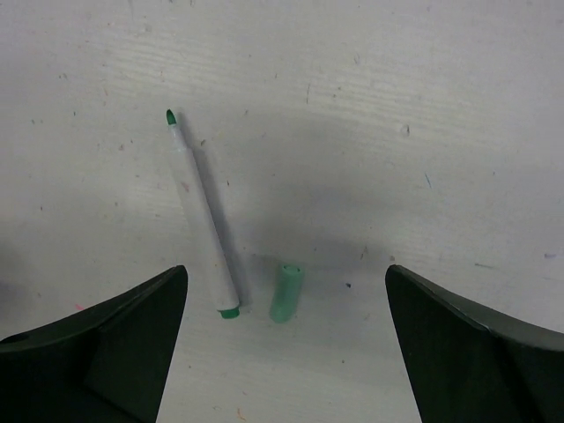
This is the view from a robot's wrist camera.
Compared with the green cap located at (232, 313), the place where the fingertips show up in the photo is higher.
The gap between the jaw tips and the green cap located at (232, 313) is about 6.9 centimetres.
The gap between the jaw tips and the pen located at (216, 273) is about 6.0 centimetres.
